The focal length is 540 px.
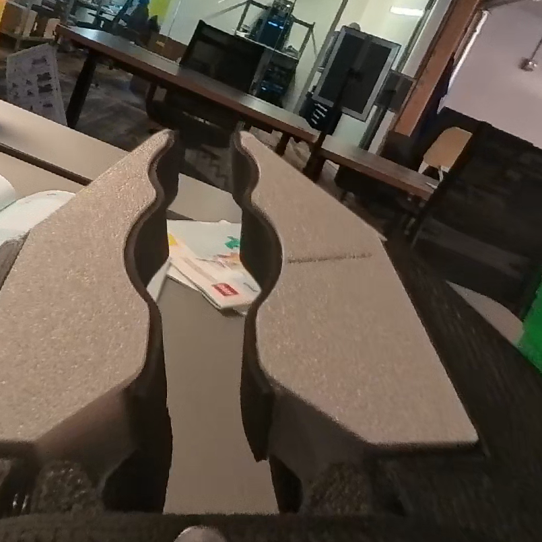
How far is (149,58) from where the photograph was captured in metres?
2.354

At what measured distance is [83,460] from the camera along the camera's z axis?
2.75 inches

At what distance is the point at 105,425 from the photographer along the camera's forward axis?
0.230 ft

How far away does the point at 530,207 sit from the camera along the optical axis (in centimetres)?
202.1

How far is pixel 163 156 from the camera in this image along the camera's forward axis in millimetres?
116

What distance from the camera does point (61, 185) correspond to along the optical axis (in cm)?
43.3

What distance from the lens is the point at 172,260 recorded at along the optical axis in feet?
1.291
